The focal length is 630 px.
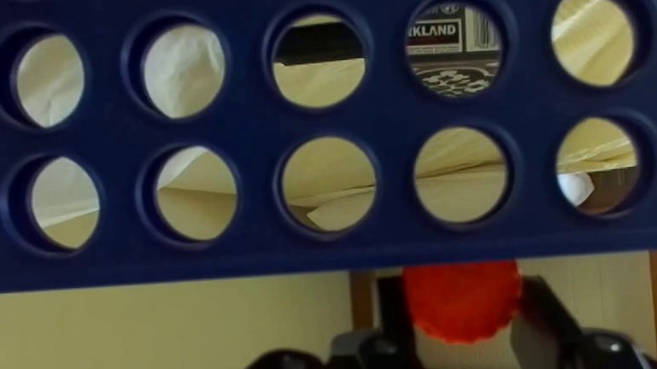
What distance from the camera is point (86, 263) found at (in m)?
0.17

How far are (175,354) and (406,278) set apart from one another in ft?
5.22

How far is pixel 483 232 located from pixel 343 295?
2076 mm

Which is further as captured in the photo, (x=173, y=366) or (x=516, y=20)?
(x=173, y=366)

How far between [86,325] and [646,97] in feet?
4.97

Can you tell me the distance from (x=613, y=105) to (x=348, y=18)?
0.07 meters

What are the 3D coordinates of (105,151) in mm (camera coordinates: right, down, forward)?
(-58, -8, 166)

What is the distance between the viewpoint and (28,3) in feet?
0.54

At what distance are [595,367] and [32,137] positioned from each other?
14.5 centimetres

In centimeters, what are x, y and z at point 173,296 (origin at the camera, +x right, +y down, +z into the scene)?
(-41.4, 30.2, 167.0)

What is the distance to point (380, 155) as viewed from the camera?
0.536 ft

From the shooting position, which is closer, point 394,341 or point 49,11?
point 394,341

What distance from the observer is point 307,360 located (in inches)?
4.57

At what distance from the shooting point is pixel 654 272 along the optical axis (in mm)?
1623

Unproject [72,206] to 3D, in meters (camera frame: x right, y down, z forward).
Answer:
(-0.224, 0.020, 0.558)

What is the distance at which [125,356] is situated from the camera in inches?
60.11

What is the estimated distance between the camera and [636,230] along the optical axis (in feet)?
0.52

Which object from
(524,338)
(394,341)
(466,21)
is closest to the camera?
(394,341)

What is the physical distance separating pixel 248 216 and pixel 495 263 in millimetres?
66

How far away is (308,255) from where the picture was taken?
0.542 feet

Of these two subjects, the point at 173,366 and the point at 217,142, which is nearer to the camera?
the point at 217,142

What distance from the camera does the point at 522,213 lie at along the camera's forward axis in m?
0.16

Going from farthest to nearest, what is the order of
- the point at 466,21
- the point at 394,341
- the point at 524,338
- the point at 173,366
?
1. the point at 173,366
2. the point at 466,21
3. the point at 524,338
4. the point at 394,341
